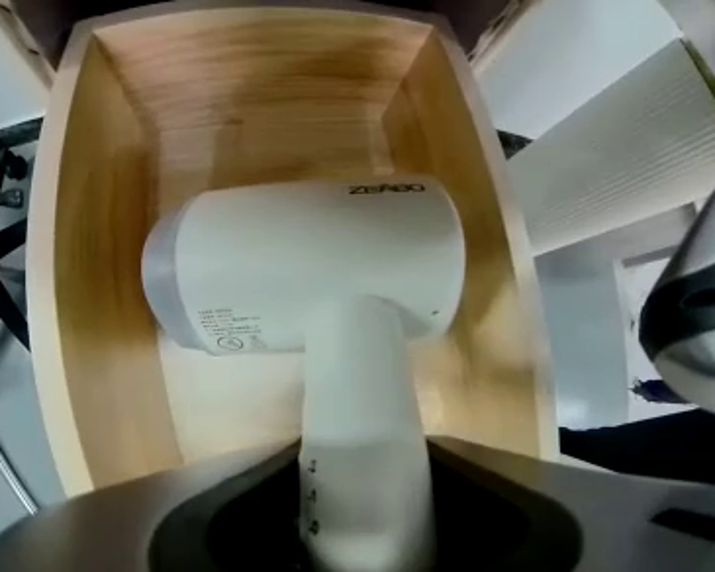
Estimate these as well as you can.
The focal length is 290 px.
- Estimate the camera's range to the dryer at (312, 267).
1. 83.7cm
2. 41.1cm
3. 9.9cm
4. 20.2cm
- 3. 9.9cm
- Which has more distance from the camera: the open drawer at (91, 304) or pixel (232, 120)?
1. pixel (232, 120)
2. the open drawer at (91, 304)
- 1. pixel (232, 120)
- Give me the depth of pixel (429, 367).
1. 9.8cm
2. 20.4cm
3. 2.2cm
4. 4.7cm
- 2. 20.4cm
